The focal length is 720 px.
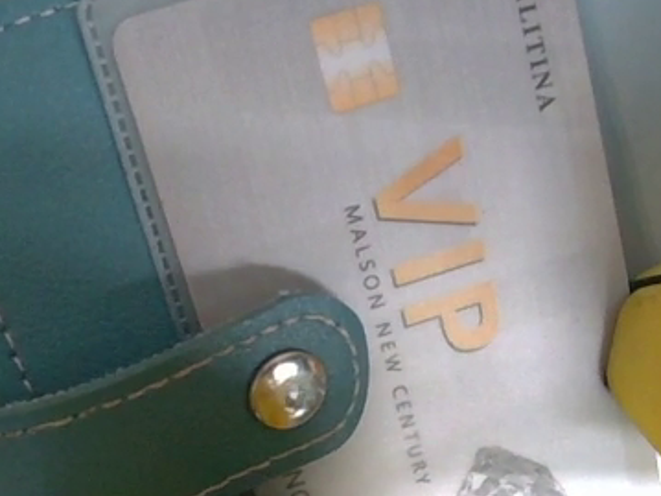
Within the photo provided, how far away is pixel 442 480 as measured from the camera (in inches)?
3.75

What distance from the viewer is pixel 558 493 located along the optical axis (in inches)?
3.97

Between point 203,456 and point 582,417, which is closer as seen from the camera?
point 203,456

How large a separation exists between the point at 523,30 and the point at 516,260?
0.093 ft

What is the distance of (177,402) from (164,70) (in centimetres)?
3.8

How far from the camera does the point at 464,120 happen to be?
0.091 metres

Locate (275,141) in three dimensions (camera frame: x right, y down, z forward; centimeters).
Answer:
(-0.7, -1.2, 8.5)

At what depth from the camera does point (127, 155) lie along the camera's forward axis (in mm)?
81

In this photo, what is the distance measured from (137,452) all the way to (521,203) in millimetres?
56

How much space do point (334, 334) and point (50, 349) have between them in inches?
1.29

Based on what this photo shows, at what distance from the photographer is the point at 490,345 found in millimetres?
95

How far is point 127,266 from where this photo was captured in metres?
0.081

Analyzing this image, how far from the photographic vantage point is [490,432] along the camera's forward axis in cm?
9.7

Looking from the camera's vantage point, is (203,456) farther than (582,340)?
No

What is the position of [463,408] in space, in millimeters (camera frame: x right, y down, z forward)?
(17, 21, 95)

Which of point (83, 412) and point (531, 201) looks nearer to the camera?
point (83, 412)

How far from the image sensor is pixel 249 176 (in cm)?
8.4

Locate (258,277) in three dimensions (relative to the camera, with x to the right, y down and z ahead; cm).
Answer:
(-0.9, 0.4, 8.5)

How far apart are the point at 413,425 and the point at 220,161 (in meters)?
0.041

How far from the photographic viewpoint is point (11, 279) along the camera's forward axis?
7.7 centimetres

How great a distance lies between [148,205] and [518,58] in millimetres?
49
